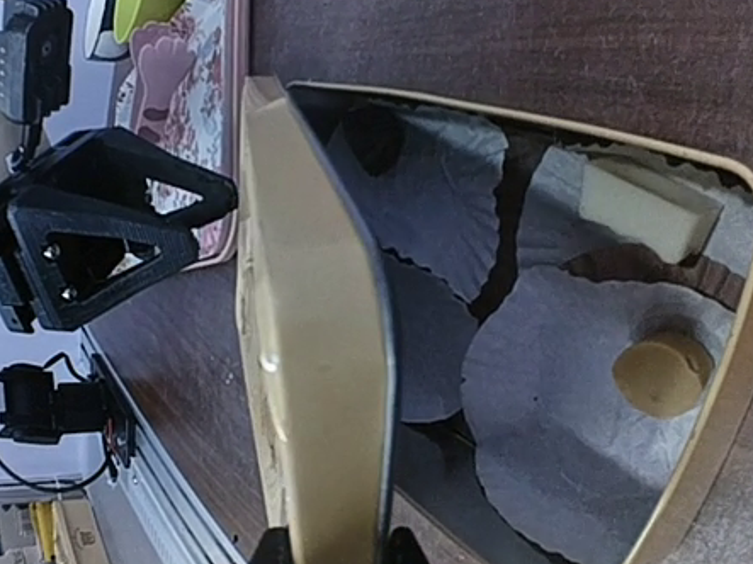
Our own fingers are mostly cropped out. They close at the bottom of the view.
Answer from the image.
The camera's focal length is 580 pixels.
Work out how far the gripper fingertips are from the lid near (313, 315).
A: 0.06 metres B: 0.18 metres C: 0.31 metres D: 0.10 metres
A
